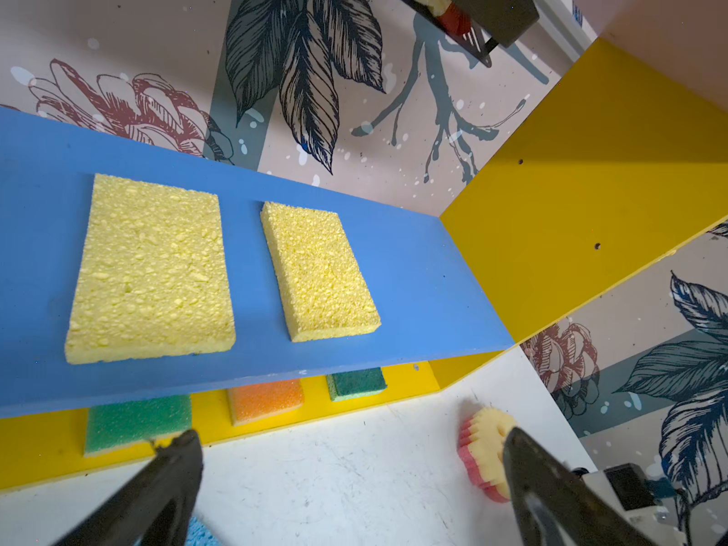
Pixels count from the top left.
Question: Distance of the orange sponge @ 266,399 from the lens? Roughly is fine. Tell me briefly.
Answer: From where the picture was taken, the orange sponge @ 266,399 is about 0.30 m away.

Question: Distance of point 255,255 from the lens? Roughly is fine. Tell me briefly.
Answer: From where the picture was taken, point 255,255 is about 0.24 m away.

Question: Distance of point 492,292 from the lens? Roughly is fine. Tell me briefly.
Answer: From where the picture was taken, point 492,292 is about 0.40 m away.

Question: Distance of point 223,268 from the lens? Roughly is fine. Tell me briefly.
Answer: From where the picture was taken, point 223,268 is about 0.20 m away.

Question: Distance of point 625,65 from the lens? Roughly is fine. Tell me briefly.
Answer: From where the picture was taken, point 625,65 is about 0.30 m away.

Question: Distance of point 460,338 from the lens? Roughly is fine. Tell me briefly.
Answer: From where the picture was taken, point 460,338 is about 0.32 m away.

